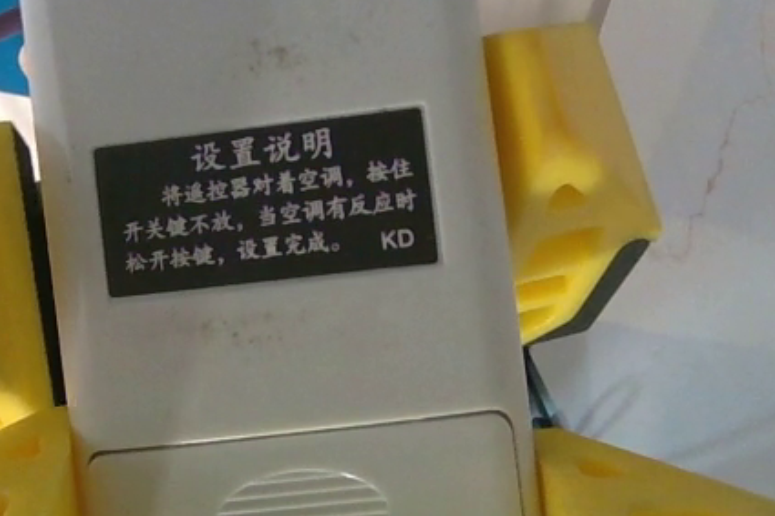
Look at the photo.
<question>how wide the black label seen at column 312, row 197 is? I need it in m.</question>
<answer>0.017 m</answer>
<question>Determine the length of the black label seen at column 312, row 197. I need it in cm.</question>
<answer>3.6 cm</answer>
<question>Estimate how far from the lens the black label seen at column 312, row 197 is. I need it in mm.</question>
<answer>78 mm</answer>
